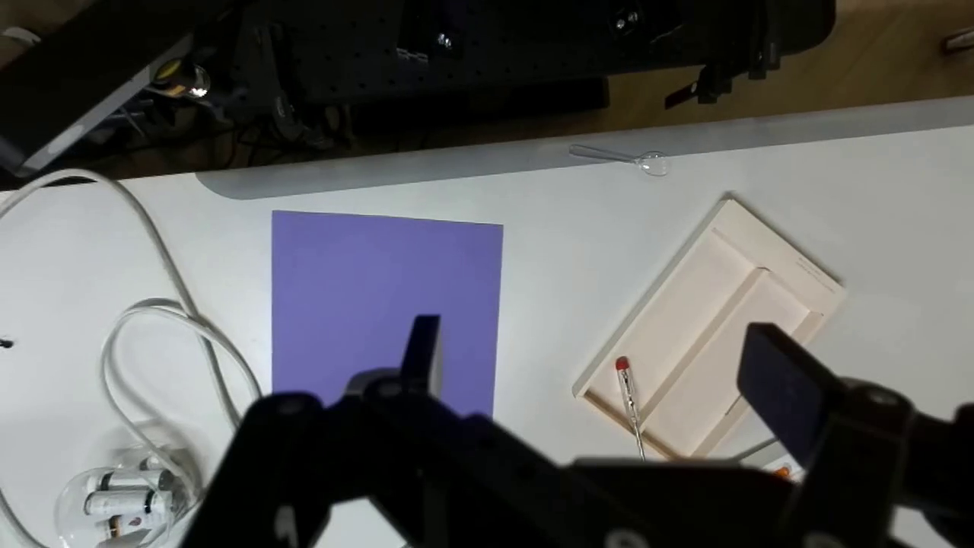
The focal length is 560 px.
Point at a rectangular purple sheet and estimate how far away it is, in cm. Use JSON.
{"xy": [370, 271], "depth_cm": 63.8}
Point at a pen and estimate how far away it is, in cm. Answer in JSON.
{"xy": [624, 371], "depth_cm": 67.3}
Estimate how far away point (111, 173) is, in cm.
61.8
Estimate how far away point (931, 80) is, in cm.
139.3
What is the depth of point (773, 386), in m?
0.142
